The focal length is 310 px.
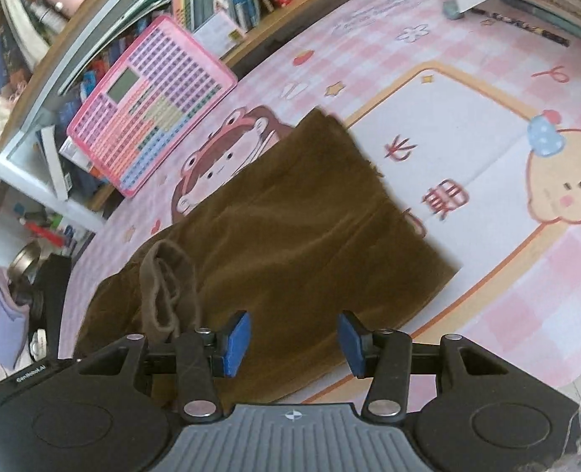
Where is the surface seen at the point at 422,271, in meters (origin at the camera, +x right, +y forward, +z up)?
(0.072, 0.160, -0.019)

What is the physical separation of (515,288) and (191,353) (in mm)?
165

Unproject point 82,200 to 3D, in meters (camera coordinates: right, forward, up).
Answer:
(-0.493, 0.622, 0.086)

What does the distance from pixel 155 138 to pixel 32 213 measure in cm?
58.7

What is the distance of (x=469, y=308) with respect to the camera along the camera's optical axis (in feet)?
0.503

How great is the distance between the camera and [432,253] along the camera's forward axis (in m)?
0.163

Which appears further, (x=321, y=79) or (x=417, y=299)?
(x=321, y=79)

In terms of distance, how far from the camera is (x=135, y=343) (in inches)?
3.19

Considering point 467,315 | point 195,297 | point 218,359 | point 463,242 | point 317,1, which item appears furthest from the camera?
point 317,1

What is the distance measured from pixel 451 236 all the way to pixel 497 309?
5.6cm

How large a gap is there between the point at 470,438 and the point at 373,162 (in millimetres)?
228

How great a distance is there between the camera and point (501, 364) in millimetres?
65

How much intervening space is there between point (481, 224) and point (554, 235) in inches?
1.97

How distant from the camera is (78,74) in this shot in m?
0.443

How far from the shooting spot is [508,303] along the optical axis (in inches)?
5.52

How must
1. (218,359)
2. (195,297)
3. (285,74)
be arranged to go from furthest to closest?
1. (285,74)
2. (195,297)
3. (218,359)

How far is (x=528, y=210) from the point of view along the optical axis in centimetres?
15.2

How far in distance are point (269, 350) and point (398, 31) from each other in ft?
1.262

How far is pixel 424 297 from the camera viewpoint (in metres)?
0.161

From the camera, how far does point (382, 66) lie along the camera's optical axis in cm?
29.9

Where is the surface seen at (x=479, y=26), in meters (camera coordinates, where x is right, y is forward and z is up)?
(0.208, 0.240, 0.233)

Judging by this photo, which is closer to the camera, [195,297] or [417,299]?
[417,299]
